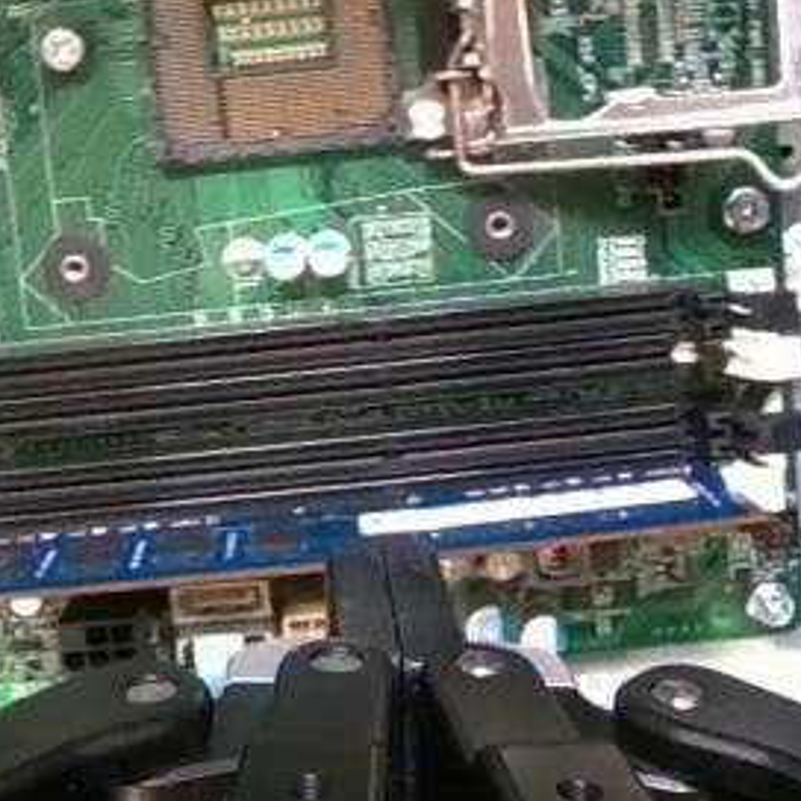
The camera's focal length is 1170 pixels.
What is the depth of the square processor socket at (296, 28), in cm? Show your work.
Actual size ≈ 4.0 cm
Opposite edges: (152, 43), (383, 20)
Size in the image = √((383 - 152)² + (43 - 20)²) = 232 px
Depth = focal length · actual size / size in the image = 1170 · 4.0 / 232 = 20.2 cm
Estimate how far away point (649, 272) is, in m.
0.21
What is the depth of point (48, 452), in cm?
20.5
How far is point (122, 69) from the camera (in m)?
0.20
